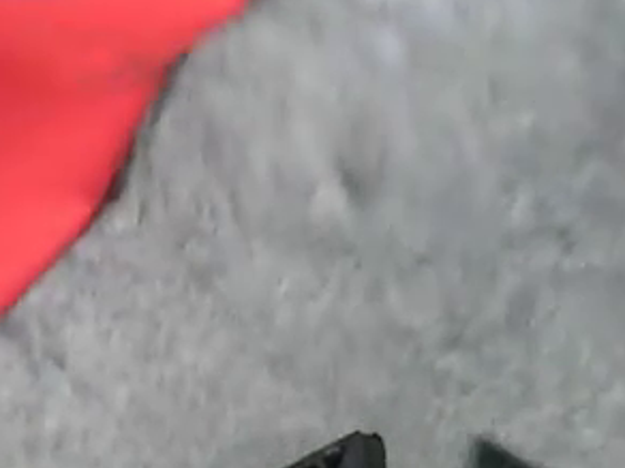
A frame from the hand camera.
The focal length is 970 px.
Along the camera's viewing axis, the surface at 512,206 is 24.2 cm out.
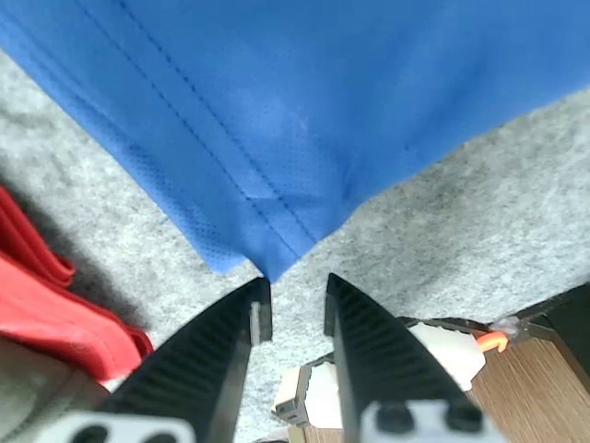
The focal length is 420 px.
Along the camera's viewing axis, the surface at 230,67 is 10.8 cm out.
